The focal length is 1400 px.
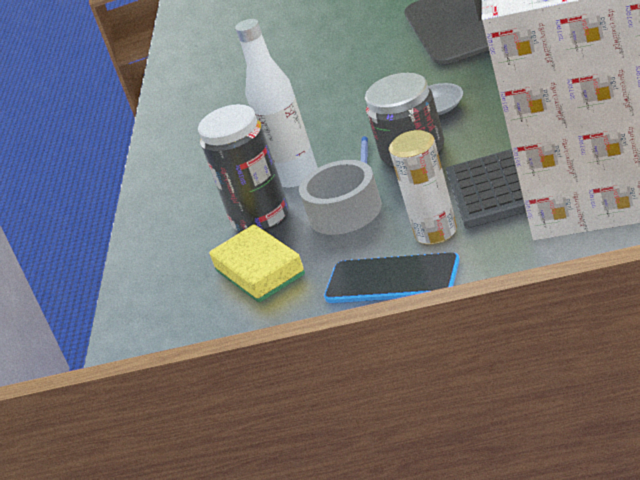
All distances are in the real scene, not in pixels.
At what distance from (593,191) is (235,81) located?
2.502 ft

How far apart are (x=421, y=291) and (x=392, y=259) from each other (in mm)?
81

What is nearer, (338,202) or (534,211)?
(534,211)

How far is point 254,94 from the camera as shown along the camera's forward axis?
1.81 meters

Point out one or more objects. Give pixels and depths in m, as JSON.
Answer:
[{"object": "bottle", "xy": [275, 108], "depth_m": 1.812}]

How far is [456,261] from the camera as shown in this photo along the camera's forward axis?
1.63 metres

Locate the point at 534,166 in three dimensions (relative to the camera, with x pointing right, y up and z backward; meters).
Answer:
(0.241, 0.083, -1.576)

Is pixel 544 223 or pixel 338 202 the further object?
pixel 338 202

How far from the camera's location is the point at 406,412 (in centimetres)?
125.8

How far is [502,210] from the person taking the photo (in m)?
1.68

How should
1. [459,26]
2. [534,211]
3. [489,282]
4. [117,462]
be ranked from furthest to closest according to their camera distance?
[459,26], [534,211], [117,462], [489,282]

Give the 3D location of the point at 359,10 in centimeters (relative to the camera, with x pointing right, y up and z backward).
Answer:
(6.4, 37.1, -226.7)

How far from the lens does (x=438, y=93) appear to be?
196.4 centimetres

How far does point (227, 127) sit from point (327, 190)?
0.16 m

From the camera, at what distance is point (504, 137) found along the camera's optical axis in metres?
1.84

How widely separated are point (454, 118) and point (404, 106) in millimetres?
144

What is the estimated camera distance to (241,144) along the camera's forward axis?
5.692ft

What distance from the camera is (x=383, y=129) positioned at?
1.81m
